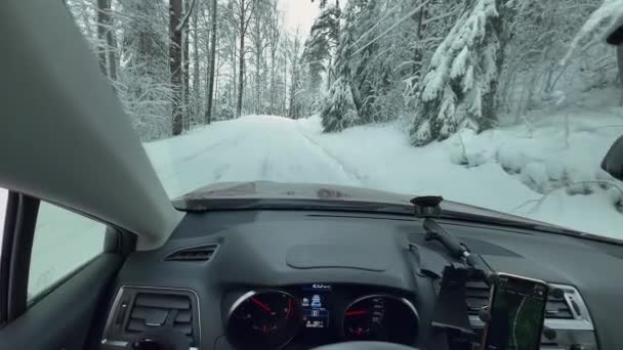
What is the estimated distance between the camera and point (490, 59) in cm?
768

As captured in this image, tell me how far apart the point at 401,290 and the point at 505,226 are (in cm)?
110

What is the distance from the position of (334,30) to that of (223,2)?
4.04 metres

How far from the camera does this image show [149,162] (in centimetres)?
138

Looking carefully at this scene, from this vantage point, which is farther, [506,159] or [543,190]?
[506,159]

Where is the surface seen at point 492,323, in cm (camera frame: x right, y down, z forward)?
(64, 52, 126)

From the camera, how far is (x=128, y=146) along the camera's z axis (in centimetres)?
118

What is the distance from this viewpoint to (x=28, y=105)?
0.78m

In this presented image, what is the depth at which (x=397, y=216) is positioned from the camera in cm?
245

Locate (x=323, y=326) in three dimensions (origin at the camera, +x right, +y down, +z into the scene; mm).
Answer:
(59, 759, 1784)

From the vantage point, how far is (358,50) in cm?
1205

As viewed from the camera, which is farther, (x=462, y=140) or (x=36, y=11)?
(x=462, y=140)

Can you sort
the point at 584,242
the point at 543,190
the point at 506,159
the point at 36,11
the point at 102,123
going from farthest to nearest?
the point at 506,159, the point at 543,190, the point at 584,242, the point at 102,123, the point at 36,11

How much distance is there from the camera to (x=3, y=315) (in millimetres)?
1425

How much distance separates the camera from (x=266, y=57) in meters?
7.73

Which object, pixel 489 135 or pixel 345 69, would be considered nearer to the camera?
pixel 489 135

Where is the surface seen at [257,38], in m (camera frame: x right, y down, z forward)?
(-0.99, -2.53, 6.61)

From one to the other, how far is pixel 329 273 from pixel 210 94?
43.6ft

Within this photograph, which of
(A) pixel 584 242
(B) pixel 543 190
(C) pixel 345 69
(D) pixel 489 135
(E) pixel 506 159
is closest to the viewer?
(A) pixel 584 242

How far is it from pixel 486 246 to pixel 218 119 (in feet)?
65.9

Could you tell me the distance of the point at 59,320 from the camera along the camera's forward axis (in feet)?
4.99

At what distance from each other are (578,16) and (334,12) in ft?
15.5

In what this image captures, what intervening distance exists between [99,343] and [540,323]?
1818 millimetres
